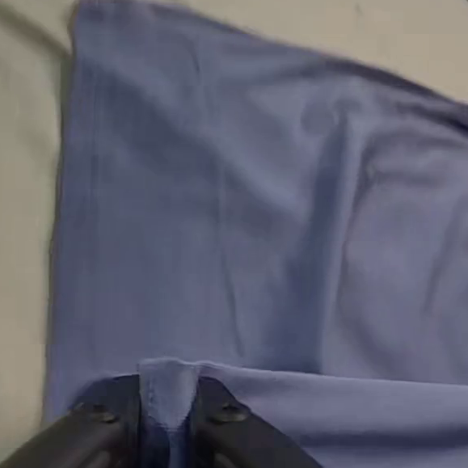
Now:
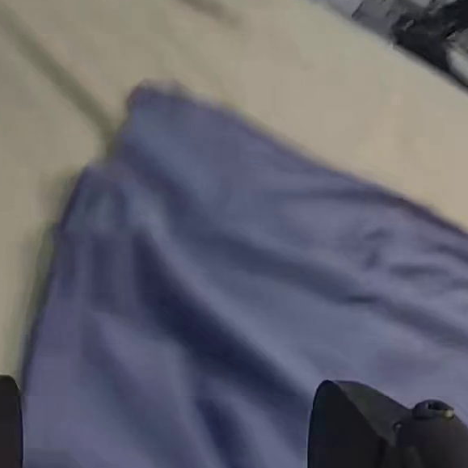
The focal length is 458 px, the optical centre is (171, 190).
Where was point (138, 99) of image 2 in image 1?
[81, 15]
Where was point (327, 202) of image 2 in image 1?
[290, 81]
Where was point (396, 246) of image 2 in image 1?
[364, 115]
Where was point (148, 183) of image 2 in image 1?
[112, 100]
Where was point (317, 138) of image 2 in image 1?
[267, 18]
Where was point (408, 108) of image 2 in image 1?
out of view
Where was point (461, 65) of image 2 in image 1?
out of view
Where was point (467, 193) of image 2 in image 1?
[424, 49]
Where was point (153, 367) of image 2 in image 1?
[160, 281]
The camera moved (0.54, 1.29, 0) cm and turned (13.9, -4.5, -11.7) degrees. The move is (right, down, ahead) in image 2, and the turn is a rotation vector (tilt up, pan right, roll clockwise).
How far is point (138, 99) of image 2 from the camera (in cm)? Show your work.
Match in image 1: (81, 15)
Lens distortion: too large to triangulate
Depth by eye ≈ 34.8 cm
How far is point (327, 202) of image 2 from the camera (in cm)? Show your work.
Match in image 1: (290, 81)
Lens distortion: too large to triangulate
Depth by eye ≈ 35.2 cm
